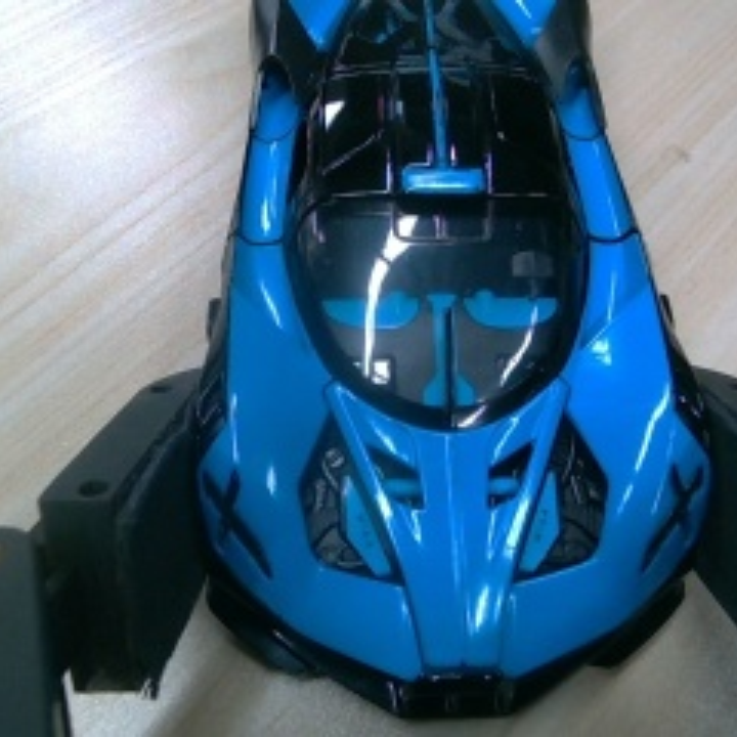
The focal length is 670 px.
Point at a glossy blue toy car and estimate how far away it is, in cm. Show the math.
Pixel: (452, 465)
Endpoints: (210, 357), (683, 357)
Span in pixels = 683 − 210 = 473 px
True span ≈ 5.8 cm
Depth = focal length × true span ÷ span in pixels = 670 × 5.8 ÷ 473 = 8.2 cm
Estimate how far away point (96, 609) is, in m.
0.063
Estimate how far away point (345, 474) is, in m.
0.075
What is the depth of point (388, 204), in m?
0.087
